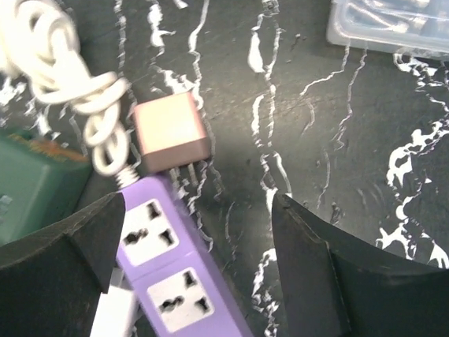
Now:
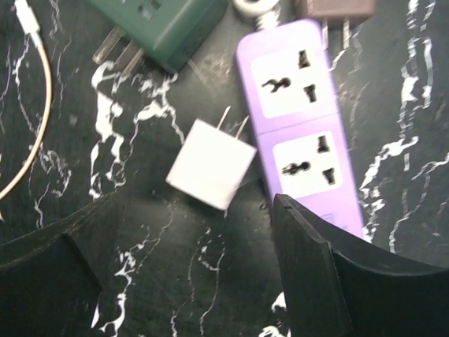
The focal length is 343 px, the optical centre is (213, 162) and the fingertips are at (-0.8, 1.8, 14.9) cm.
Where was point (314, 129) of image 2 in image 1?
[178, 268]
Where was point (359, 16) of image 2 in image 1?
[199, 159]
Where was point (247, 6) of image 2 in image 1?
[104, 169]
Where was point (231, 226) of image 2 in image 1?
out of view
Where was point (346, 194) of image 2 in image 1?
[223, 320]
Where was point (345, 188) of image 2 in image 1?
[220, 314]
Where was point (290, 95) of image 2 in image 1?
[149, 243]
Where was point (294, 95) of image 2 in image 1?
[153, 243]
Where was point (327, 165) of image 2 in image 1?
[197, 296]
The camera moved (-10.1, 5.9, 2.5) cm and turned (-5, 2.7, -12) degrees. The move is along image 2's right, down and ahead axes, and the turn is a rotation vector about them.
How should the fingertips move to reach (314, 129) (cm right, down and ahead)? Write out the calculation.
In image 1: (178, 268)
Lens distortion: small
Corrected for the turn = (178, 268) rotated by (5, -2.7, 12) degrees = (145, 226)
Shift in x = 145 - 314 = -169 px
Pixels from centre = 145 - 213 = -68 px
Depth = (focal length · move right - pixels from centre · move ahead) / shift = (343 · (-10.1) - (-68) · 2.5) / (-169) = (-3464.3 - (-170)) / (-169) = -3294.3 / (-169) = 19.5 cm
Right of the camera = (x - centre x) · depth / focal length = (314 - 213) · 19.5 / 343 = 5.7 cm
Down from the camera = (y - centre y) · depth / focal length = (129 - 162) · 19.5 / 343 = -1.9 cm
From the fingertips = (right, down, depth) - fingertips = (5.7, -1.9, 19.5) - (-0.8, 1.8, 14.9) = (6.5, -3.7, 4.6) cm
If I closed now, would that point be between the fingertips? no
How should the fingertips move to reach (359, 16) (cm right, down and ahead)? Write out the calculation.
In image 1: (199, 159)
Lens distortion: small
Corrected for the turn = (199, 159) rotated by (5, -2.7, 12) degrees = (187, 125)
Shift in x = 187 - 359 = -172 px
Pixels from centre = 187 - 213 = -26 px
Depth = (focal length · move right - pixels from centre · move ahead) / shift = (343 · (-10.1) - (-26) · 2.5) / (-172) = (-3464.3 - (-65)) / (-172) = -3399.3 / (-172) = 19.8 cm
Right of the camera = (x - centre x) · depth / focal length = (359 - 213) · 19.8 / 343 = 8.4 cm
Down from the camera = (y - centre y) · depth / focal length = (16 - 162) · 19.8 / 343 = -8.4 cm
From the fingertips = (right, down, depth) - fingertips = (8.4, -8.4, 19.8) - (-0.8, 1.8, 14.9) = (9.2, -10.2, 4.9) cm
If I closed now, would that point be between the fingertips? no
